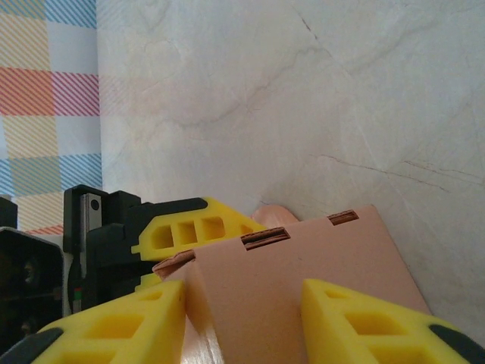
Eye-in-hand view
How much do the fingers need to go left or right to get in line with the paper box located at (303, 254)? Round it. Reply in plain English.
Roughly 2 cm to the right for the paper box located at (303, 254).
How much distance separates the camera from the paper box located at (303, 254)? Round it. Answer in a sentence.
Its depth is about 10 cm.
